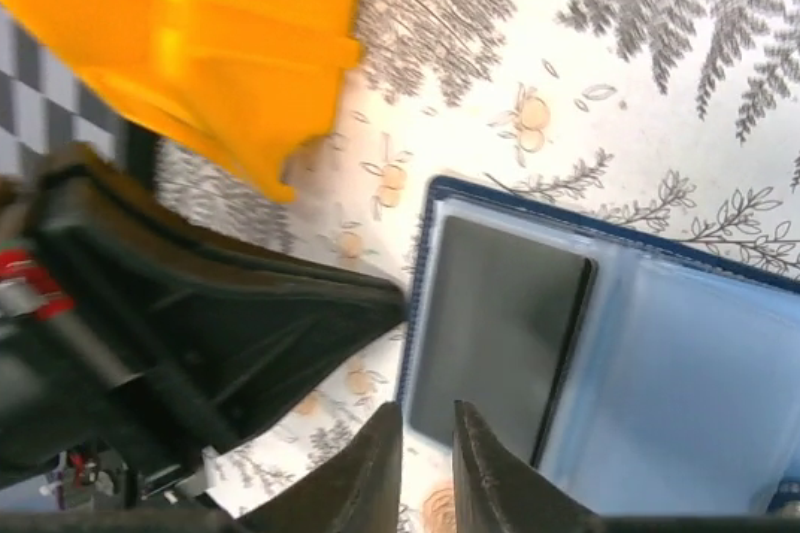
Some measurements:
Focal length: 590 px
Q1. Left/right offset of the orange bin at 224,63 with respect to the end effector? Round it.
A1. left: 6 cm

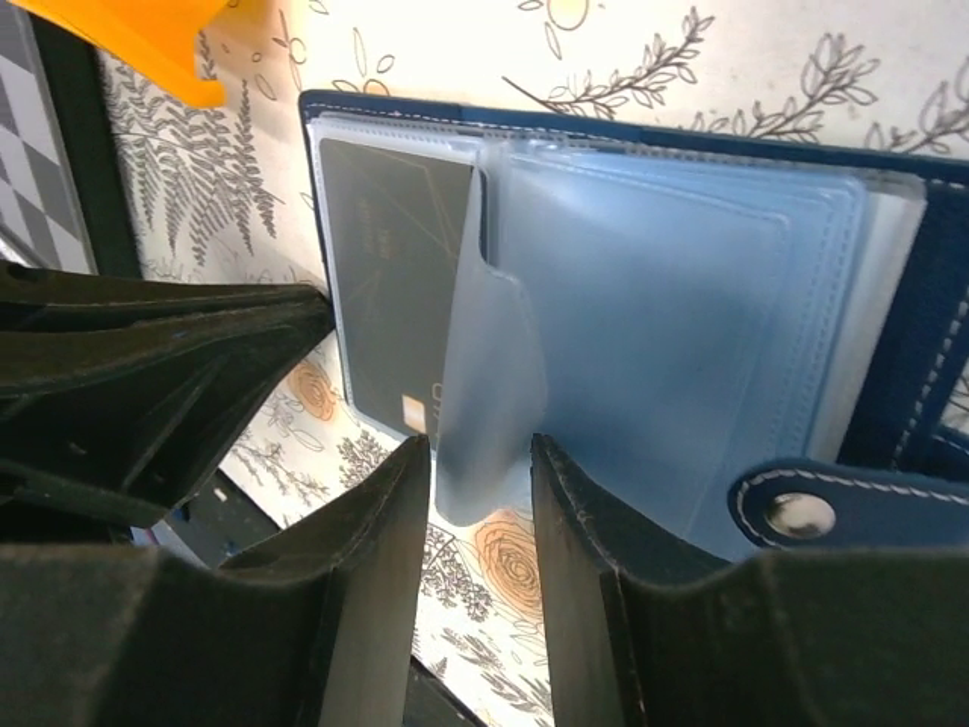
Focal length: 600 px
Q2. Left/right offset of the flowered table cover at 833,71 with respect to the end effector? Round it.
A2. right: 5 cm

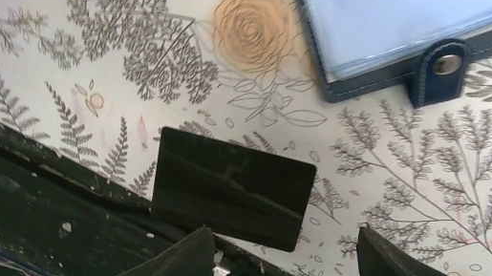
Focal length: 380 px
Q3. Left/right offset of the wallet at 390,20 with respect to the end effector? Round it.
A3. right: 5 cm

